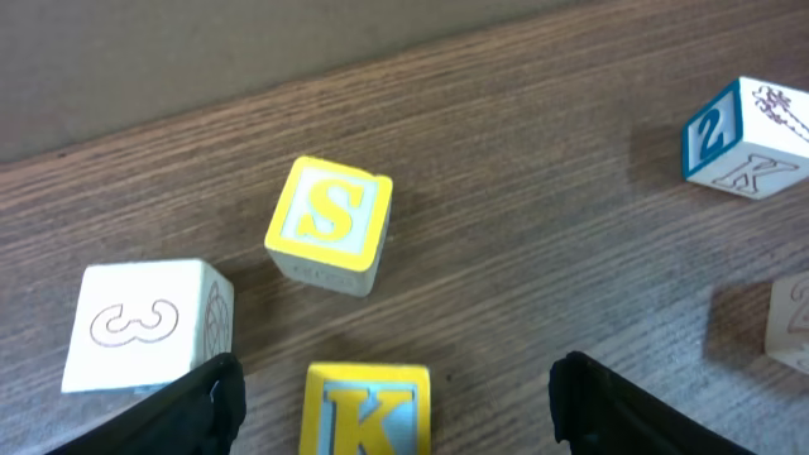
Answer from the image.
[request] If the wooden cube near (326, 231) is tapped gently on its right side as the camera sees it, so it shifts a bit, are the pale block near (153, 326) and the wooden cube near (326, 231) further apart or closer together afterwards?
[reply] closer together
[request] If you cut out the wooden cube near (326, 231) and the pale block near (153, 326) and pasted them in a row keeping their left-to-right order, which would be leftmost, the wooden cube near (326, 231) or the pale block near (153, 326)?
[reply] the pale block
